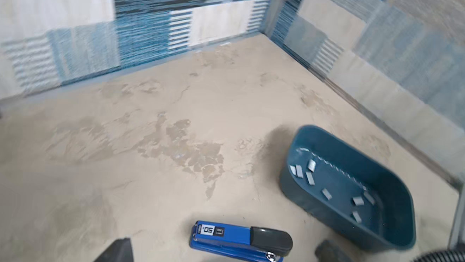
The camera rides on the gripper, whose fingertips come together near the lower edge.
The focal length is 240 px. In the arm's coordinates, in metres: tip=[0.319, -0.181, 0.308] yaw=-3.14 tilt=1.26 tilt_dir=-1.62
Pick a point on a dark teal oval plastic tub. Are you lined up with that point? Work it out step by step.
Dark teal oval plastic tub: pixel (338, 219)
Where the gripper would land, going straight down: below the image
Offset right in the image ~ 0.250 m
Offset up in the image ~ 0.141 m
Image right, in the arm's axes = (cos(yaw), sin(yaw)) = (cos(-3.14), sin(-3.14)) = (-1.000, -0.002)
Image up, in the arm's axes = (-sin(yaw), cos(yaw)) = (0.002, -1.000)
Move = offset right * image right + offset up * image up = 0.250 * (-1.000, -0.002) + 0.141 * (0.002, -1.000) = (-0.250, -0.141) m
New position = tip + move = (0.319, -0.181) + (-0.250, -0.141) = (0.069, -0.322) m
Distance to move = sqrt((-0.250)**2 + (-0.141)**2) = 0.287 m
Lined up (within 0.02 m)? 0.287 >= 0.02, so no
